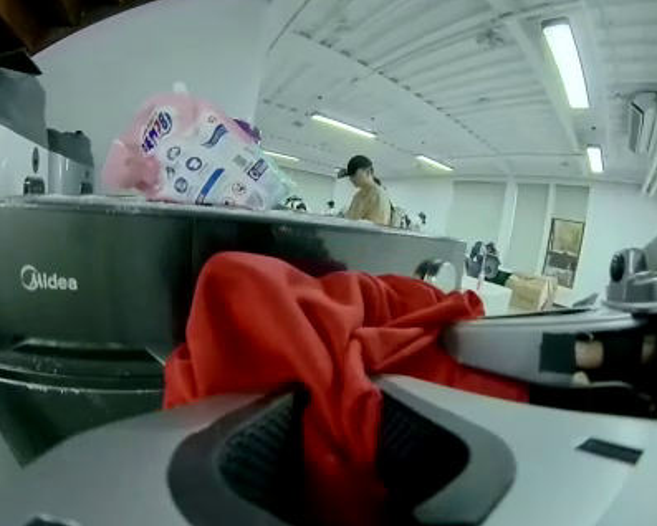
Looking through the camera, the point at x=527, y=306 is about 338.9 centimetres away.
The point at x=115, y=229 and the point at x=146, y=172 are 23.0 centimetres apart.
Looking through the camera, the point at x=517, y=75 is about 175.5 centimetres away.
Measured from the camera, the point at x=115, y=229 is 12.8 centimetres away.
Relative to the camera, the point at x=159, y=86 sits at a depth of 107.9 centimetres.
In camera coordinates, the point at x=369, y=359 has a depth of 10.6 centimetres.
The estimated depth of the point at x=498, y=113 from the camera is 259.1 centimetres.
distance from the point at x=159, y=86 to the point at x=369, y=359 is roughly 173.5 centimetres
